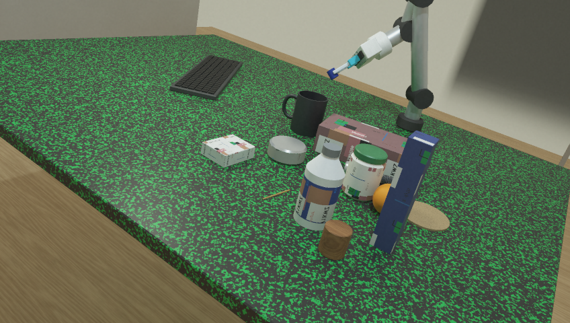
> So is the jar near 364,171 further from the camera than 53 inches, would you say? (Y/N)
N
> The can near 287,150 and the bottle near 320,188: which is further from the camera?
The can
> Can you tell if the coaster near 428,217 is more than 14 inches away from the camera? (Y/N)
Y
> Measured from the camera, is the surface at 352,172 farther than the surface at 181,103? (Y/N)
N
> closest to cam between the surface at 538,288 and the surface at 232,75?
The surface at 538,288
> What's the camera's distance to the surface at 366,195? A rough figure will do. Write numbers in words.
Thirty-three inches
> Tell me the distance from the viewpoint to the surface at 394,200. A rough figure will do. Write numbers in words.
Twenty-seven inches
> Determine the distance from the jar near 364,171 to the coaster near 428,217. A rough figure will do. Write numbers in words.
Six inches
